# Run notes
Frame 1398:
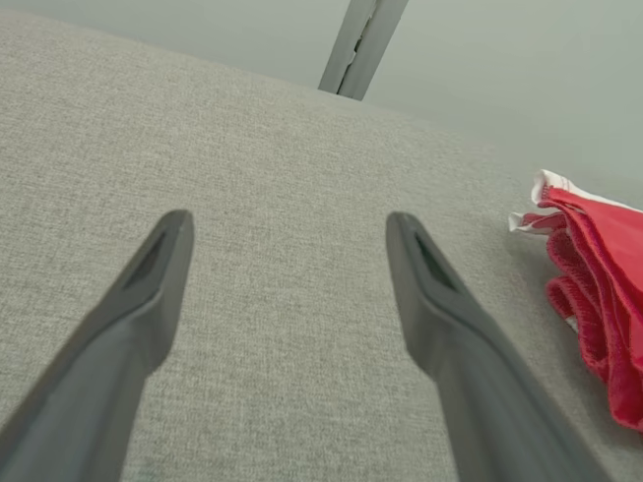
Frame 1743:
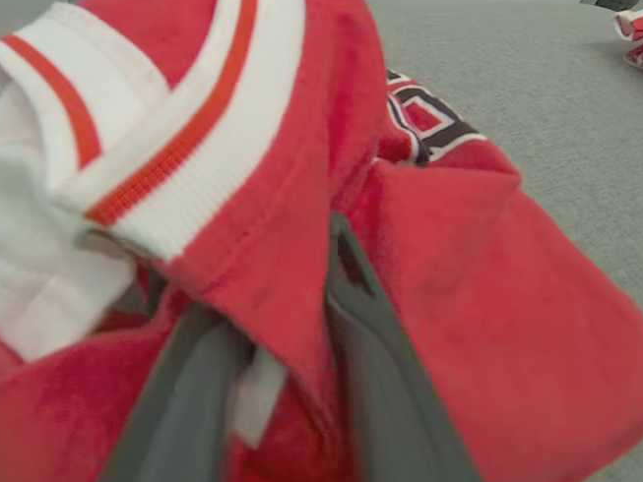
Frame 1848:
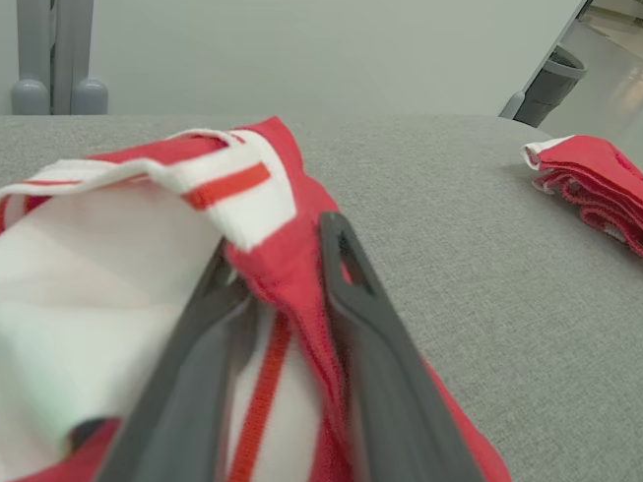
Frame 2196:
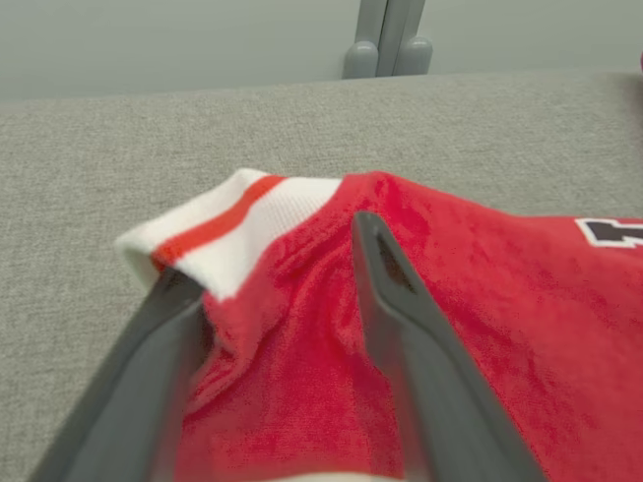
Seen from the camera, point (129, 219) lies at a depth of 7 inches.
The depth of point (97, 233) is 7 inches.
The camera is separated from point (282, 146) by 8 inches.
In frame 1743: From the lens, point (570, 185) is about 10 inches away.
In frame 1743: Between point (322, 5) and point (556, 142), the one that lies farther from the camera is point (556, 142).
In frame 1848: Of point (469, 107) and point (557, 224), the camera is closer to point (557, 224).
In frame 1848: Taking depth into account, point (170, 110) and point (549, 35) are 32 inches apart.
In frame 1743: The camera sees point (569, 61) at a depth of 14 inches.
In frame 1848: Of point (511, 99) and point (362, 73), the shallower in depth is point (362, 73).
